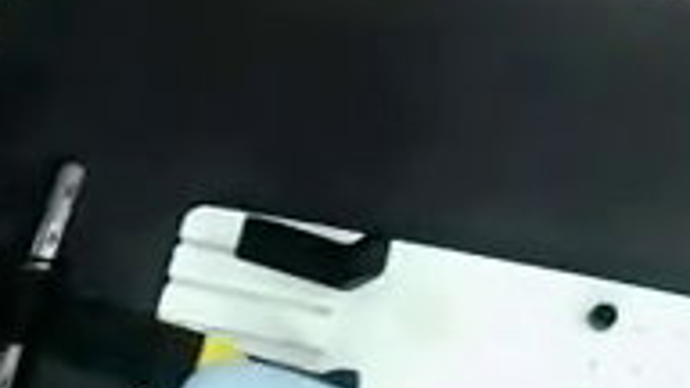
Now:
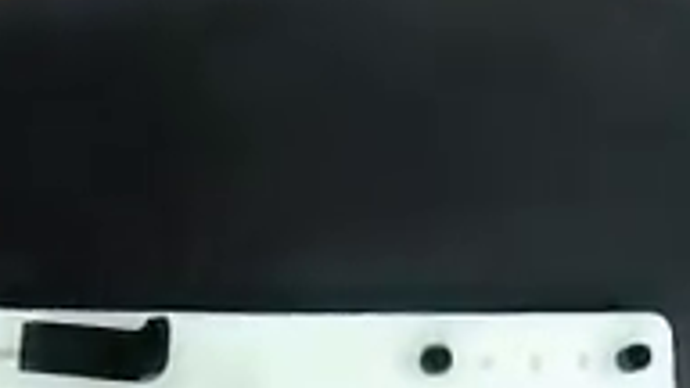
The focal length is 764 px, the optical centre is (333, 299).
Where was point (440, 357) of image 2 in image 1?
[607, 315]
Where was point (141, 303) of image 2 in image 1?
[344, 223]
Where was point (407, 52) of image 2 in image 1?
[604, 59]
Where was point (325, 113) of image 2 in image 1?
[530, 95]
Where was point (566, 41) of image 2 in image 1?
out of view
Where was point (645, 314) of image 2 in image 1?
out of view
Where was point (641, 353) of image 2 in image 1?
out of view
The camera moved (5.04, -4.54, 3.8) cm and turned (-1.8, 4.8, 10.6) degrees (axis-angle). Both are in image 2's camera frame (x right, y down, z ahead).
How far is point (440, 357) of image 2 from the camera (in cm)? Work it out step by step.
In image 1: (607, 315)
Lens distortion: too large to triangulate
Estimated depth ≈ 28.6 cm
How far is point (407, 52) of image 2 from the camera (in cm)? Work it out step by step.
In image 1: (604, 59)
Lens distortion: too large to triangulate
Estimated depth ≈ 33.4 cm
